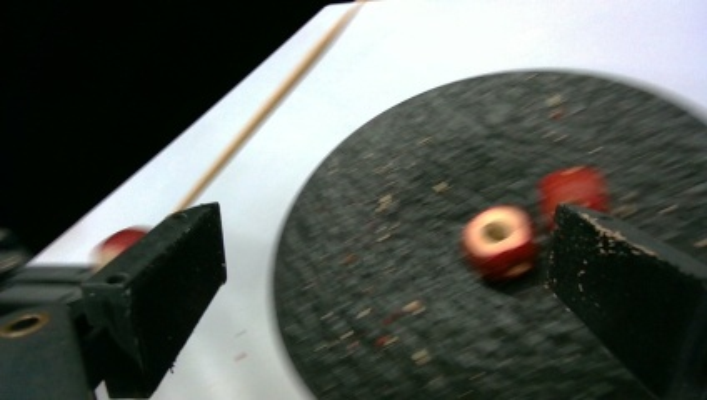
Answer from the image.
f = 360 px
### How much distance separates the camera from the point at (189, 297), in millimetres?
77 mm

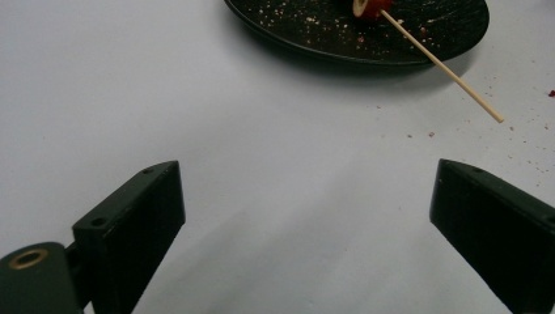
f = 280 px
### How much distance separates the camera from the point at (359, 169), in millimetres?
150 mm

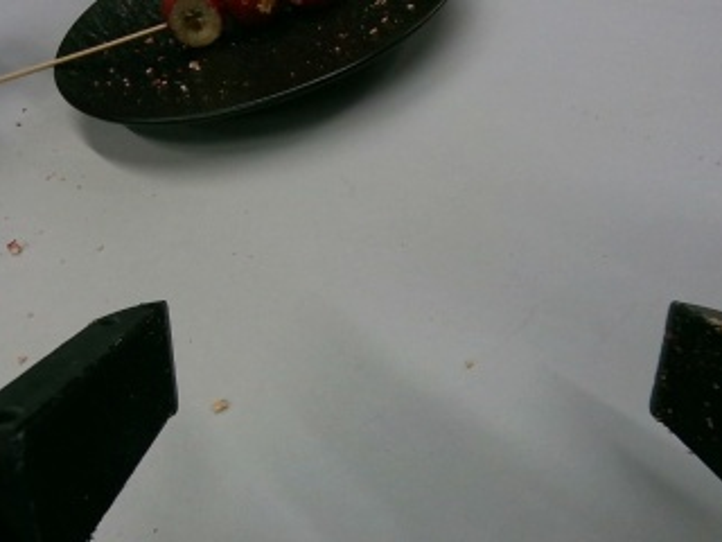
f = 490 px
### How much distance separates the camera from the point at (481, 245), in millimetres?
147 mm

